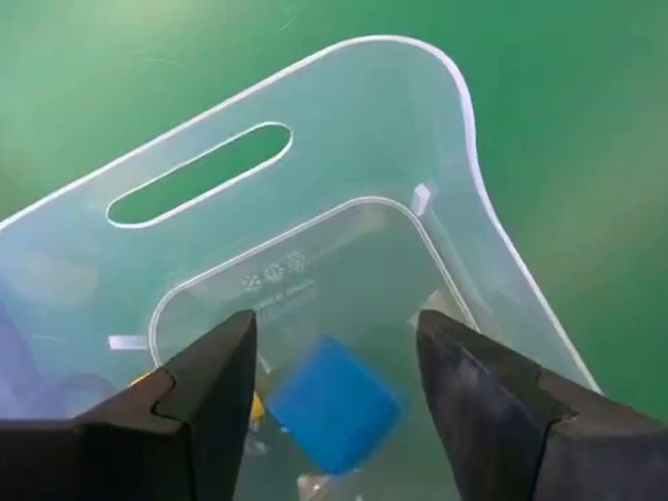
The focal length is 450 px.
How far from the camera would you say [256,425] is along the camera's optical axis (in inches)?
6.77

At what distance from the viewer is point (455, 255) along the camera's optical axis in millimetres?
177

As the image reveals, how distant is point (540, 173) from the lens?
180 millimetres

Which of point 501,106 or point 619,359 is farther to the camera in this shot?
point 501,106

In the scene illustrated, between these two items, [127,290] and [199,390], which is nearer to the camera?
[199,390]

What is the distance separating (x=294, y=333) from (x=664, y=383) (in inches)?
5.12

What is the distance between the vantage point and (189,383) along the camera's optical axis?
0.218ft

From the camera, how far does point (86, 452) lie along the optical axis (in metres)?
0.034

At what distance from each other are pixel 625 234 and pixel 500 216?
44 mm

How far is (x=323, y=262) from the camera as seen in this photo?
0.182 metres

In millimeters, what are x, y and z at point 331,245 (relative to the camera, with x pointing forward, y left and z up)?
(183, 1, 2)

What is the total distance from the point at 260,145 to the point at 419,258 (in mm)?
84

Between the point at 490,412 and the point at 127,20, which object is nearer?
the point at 490,412

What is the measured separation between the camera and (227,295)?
18.5cm

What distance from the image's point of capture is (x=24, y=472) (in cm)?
3.4

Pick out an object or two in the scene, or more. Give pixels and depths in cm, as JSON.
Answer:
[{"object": "blue block", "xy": [333, 397], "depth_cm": 14.5}]

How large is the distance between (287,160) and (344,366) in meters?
0.093

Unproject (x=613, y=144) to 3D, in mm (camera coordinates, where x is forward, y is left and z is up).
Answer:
(179, -106, 40)
